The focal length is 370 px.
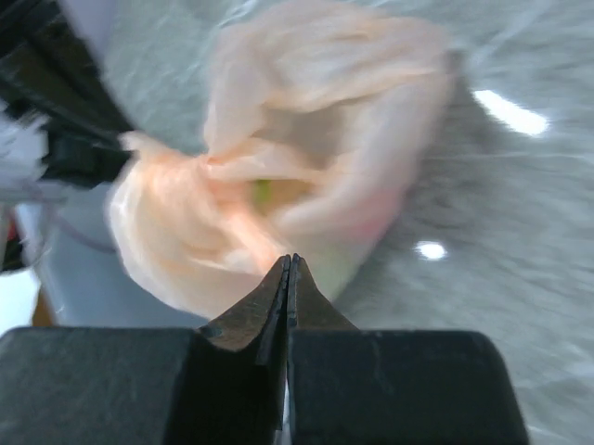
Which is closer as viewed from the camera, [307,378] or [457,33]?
[307,378]

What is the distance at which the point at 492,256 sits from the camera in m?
0.274

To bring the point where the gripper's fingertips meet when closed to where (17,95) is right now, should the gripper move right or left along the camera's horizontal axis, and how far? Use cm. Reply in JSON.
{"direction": "left", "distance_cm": 17.9}

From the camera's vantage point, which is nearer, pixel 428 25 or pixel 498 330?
pixel 498 330

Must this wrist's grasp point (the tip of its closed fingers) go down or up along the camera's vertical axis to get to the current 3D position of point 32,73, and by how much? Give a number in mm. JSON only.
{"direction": "up", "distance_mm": 107}

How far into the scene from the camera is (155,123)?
602 millimetres

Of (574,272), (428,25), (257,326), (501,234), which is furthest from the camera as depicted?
(428,25)

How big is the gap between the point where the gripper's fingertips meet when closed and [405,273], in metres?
0.195

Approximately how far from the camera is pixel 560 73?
24.8 cm

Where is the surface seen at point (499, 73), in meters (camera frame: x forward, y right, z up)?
(0.271, 0.147, 0.110)

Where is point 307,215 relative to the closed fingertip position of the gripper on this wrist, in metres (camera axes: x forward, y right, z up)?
(0.070, 0.008, 0.021)

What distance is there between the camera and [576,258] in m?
0.241

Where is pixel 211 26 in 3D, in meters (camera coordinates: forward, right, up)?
(0.505, -0.129, 0.271)

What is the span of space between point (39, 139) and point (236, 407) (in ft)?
1.888

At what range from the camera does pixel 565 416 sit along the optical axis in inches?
9.63

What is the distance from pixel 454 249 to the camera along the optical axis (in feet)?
0.958

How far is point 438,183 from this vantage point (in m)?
0.301

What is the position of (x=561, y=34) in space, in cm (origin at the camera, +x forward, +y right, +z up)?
(24.7, 17.7, 12.7)

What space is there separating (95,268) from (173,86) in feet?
1.395

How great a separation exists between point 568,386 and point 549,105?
193mm

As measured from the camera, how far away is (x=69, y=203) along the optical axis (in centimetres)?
85.3

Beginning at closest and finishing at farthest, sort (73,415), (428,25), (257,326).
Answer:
(73,415) → (257,326) → (428,25)

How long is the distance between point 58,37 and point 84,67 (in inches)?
0.89

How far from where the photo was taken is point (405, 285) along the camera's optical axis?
318mm

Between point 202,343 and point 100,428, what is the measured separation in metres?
0.013

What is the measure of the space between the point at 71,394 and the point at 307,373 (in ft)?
0.066
